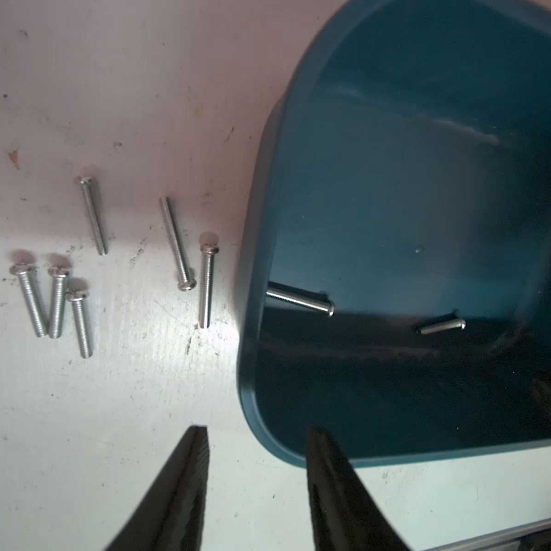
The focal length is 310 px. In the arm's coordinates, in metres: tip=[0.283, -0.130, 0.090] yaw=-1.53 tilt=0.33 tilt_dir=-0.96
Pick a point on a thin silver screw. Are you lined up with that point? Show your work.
Thin silver screw: pixel (188, 282)
Where the gripper would land: (239, 399)
Offset right in the picture: about -0.013 m
Offset up in the picture: about 0.026 m
Picture right, in the arm's axes = (cos(yaw), sin(yaw)) = (cos(-1.53), sin(-1.53)) = (0.041, -0.999)
Picture up, in the arm's axes = (-sin(yaw), cos(yaw)) = (0.999, 0.041)
Move = offset right * picture right + offset up * picture up = -0.013 * (0.041, -0.999) + 0.026 * (0.999, 0.041) = (0.025, 0.014) m
New position = tip + move = (0.283, -0.130) + (0.025, 0.014) = (0.308, -0.116) m
Length of the move = sqrt(0.025^2 + 0.014^2) = 0.029 m
Lined up (within 0.02 m)? 0.029 >= 0.02, so no
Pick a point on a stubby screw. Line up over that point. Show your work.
Stubby screw: pixel (59, 272)
Where the gripper would land: (239, 399)
Offset right in the picture: about -0.069 m
Offset up in the picture: about 0.037 m
Picture right, in the arm's axes = (cos(yaw), sin(yaw)) = (cos(-1.53), sin(-1.53)) = (0.041, -0.999)
Picture up, in the arm's axes = (-sin(yaw), cos(yaw)) = (0.999, 0.041)
Move = offset right * picture right + offset up * picture up = -0.069 * (0.041, -0.999) + 0.037 * (0.999, 0.041) = (0.034, 0.070) m
New position = tip + move = (0.283, -0.130) + (0.034, 0.070) = (0.317, -0.060) m
Length of the move = sqrt(0.034^2 + 0.070^2) = 0.078 m
Already lined up (within 0.02 m)? 0.078 >= 0.02, so no
